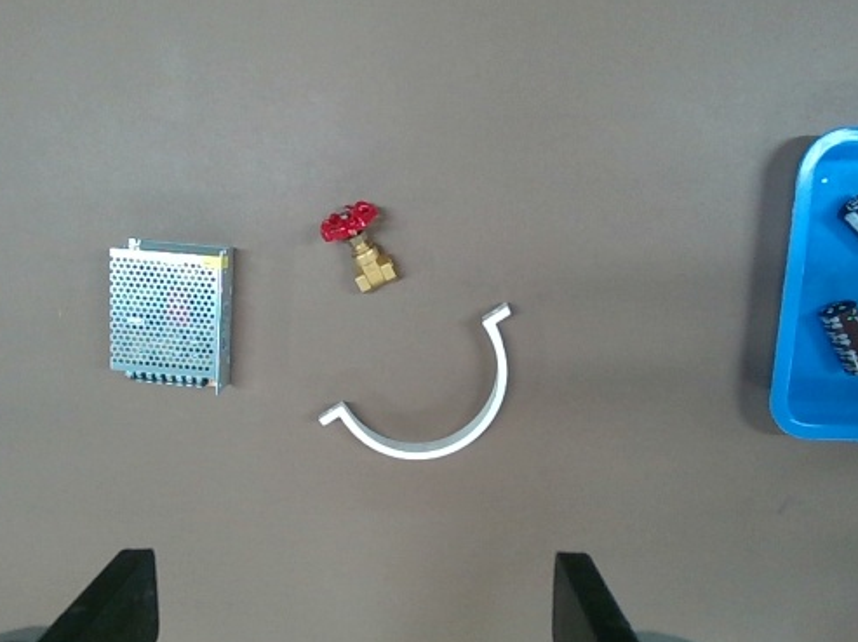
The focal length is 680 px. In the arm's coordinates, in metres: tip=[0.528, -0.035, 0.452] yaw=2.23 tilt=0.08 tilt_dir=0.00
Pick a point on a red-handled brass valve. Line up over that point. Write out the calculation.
Red-handled brass valve: at (347, 227)
Going straight down, the gripper lands at: (410, 327)
Gap right in the image ≈ -0.050 m
Gap up in the image ≈ 0.092 m
Image right, in the arm's axes = (cos(yaw), sin(yaw)) = (cos(2.23), sin(2.23)) = (-0.612, 0.790)
Image up, in the arm's axes = (-sin(yaw), cos(yaw)) = (-0.790, -0.612)
Move = gap right * image right + gap up * image up = -0.050 * (-0.612, 0.790) + 0.092 * (-0.790, -0.612) = (-0.042, -0.096) m
Goal = tip + move = (0.528, -0.035) + (-0.042, -0.096) = (0.486, -0.131) m
Length of the move = sqrt((-0.042)^2 + (-0.096)^2) = 0.105 m
Lined up already (within 0.02 m)? 0.105 >= 0.02, so no
